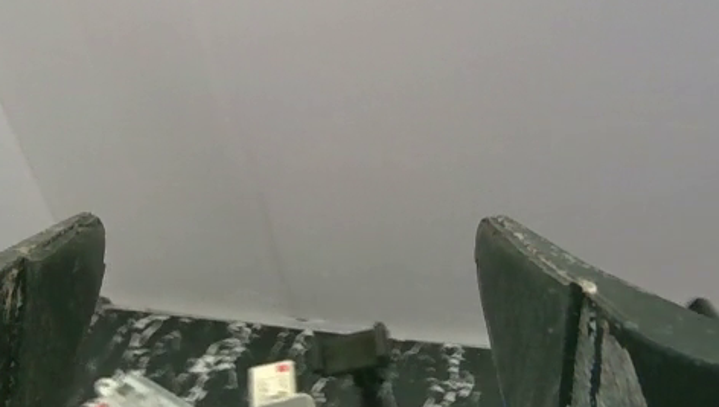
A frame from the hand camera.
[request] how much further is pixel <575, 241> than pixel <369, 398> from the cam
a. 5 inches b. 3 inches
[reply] a.
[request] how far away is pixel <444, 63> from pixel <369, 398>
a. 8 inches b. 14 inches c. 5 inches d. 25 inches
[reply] b.
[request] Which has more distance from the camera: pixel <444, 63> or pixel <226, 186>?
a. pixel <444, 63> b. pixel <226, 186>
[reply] b.
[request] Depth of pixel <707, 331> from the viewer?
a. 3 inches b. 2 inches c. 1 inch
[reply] a.
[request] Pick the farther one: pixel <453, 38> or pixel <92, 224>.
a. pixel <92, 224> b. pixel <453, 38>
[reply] b.
